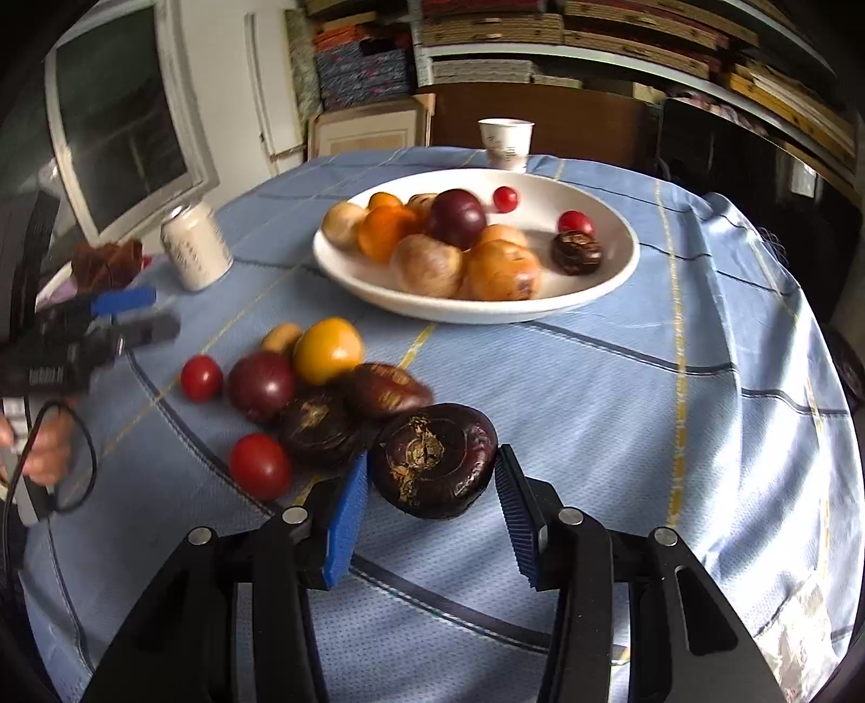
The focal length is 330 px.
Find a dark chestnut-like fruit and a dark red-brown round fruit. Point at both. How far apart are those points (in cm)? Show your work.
Dark chestnut-like fruit: pixel (431, 457), depth ≈ 11.0 cm
Dark red-brown round fruit: pixel (458, 218), depth ≈ 18.5 cm
Difference across the image ≈ 12.1 cm
Depth difference = 18.5 - 11.0 = 7.5 cm
Distance = sqrt(difference across the image^2 + depth difference^2) = sqrt(12.1^2 + 7.5^2) = 14.2 cm
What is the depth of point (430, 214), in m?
0.20
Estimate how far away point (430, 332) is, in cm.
20.2
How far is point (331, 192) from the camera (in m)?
0.43
